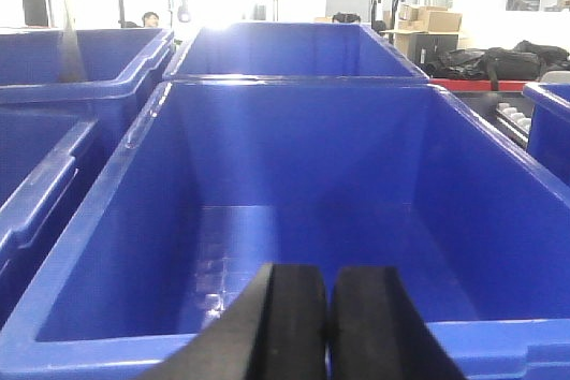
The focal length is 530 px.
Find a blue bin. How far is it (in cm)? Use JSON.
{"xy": [262, 49], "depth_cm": 109.1}
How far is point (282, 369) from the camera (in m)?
0.086
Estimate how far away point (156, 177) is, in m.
0.515
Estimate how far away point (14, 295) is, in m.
0.333
